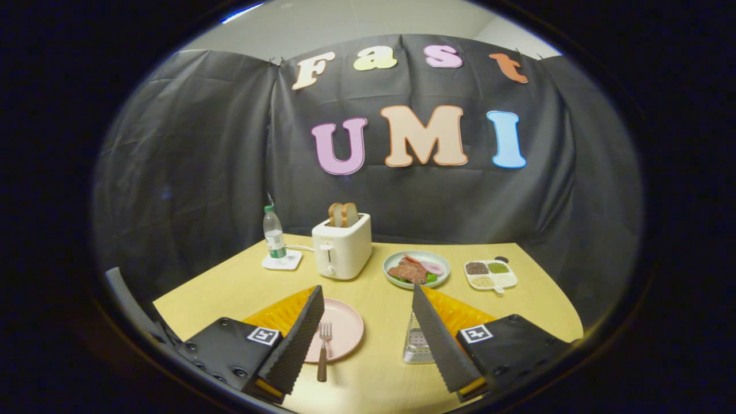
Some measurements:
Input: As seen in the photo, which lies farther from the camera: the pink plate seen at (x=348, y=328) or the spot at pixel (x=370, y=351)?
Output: The pink plate seen at (x=348, y=328).
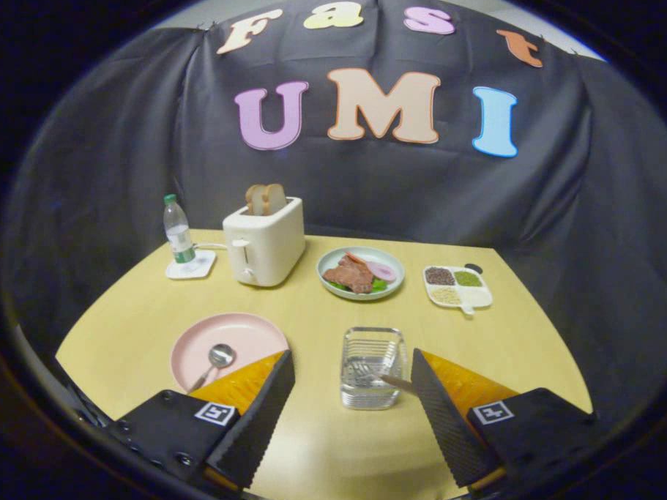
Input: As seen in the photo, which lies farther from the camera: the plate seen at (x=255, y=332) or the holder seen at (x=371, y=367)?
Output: The plate.
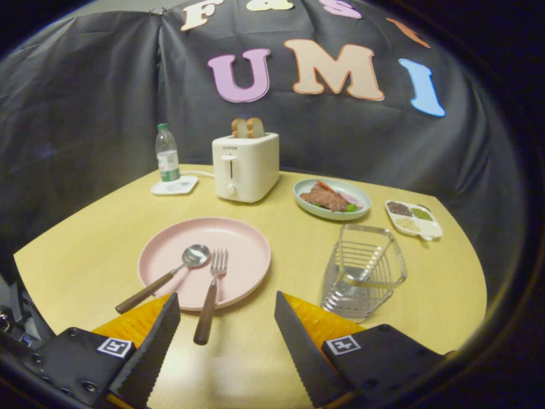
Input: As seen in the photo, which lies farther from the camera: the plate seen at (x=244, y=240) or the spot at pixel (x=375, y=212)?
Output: The spot at pixel (x=375, y=212).
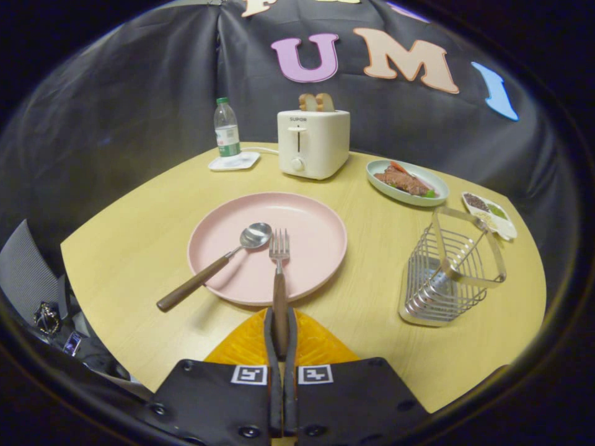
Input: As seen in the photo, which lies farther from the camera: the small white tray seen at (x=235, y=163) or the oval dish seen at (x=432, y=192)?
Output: The small white tray.
